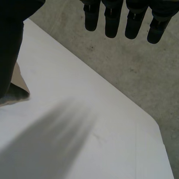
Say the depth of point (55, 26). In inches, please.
About 26.8 in.
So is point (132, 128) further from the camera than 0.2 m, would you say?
Yes.
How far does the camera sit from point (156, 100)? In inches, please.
About 25.9 in.
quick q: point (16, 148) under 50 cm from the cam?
Yes.
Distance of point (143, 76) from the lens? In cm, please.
About 64.2 cm.
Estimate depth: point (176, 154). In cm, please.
About 71.2 cm.
